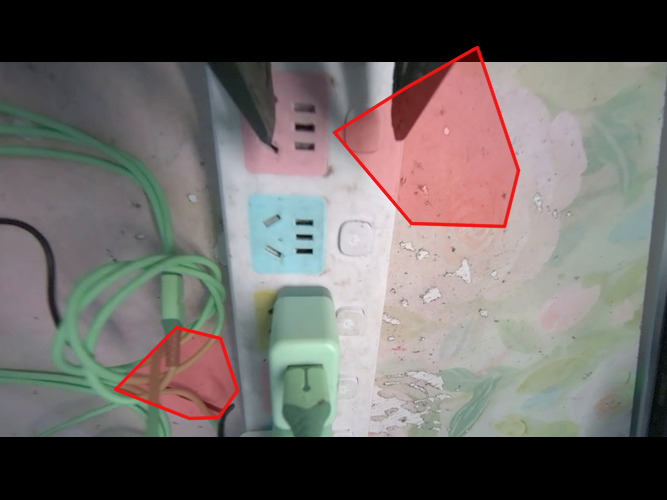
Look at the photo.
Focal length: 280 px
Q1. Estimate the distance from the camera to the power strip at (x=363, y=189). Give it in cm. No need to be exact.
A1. Approx. 12 cm

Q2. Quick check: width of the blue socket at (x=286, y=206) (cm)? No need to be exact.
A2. Approx. 3 cm

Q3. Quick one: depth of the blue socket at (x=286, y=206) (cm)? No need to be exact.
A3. Approx. 12 cm

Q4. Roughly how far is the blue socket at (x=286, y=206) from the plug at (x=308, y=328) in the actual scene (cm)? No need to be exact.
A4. Approx. 5 cm

